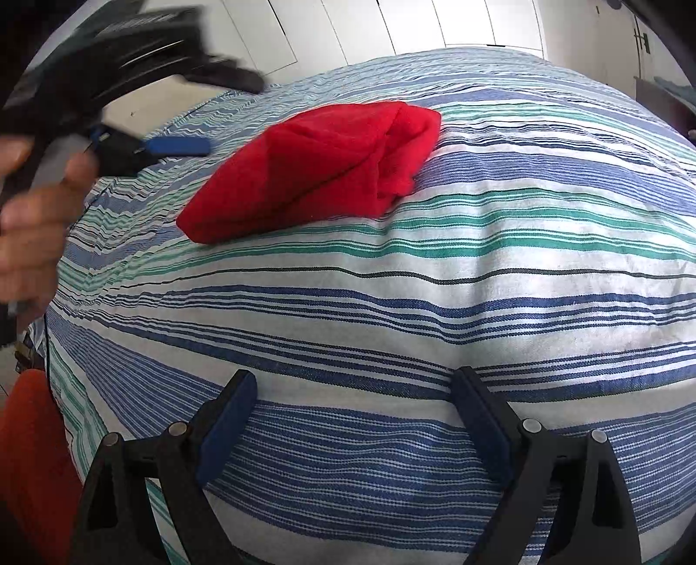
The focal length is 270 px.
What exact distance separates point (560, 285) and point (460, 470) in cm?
9.1

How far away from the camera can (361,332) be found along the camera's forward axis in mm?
118

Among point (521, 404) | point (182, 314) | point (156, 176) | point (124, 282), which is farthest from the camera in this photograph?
point (156, 176)

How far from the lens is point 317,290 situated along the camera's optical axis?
0.14m

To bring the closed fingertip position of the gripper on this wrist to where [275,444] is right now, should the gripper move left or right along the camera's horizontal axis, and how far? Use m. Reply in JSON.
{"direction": "left", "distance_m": 0.031}

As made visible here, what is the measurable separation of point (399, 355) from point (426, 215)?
0.09 metres

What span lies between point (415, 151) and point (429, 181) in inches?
1.18

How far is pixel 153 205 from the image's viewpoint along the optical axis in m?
0.49

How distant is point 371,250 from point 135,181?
986mm

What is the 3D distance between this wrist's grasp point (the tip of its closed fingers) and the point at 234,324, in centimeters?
7.1

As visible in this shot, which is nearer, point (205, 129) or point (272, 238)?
point (272, 238)

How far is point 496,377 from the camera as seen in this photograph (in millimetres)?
88

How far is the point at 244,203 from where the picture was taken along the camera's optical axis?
0.17 meters

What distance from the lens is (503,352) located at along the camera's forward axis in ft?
0.30

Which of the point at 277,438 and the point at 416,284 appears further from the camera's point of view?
the point at 416,284

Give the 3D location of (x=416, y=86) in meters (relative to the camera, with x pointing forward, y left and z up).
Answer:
(0.383, -0.129, 0.400)

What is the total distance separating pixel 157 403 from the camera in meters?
0.13

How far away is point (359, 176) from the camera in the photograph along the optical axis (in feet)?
0.52

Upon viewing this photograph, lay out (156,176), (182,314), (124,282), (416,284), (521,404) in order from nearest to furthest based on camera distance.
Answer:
(521,404) < (416,284) < (182,314) < (124,282) < (156,176)

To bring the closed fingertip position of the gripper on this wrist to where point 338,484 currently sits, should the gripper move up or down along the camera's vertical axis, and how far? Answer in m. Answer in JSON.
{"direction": "down", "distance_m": 0.030}

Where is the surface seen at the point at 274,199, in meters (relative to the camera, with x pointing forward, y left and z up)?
(0.166, 0.050, 0.065)

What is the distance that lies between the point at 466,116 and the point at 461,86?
0.18m

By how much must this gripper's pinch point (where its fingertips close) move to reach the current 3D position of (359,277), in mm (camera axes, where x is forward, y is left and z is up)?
(8, -4, 46)

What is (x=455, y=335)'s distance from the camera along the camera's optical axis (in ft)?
0.34

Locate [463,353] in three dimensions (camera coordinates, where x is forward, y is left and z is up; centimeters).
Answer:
(10.0, -4.6, -2.3)

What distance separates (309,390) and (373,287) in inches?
2.26

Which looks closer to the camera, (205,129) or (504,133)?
(504,133)
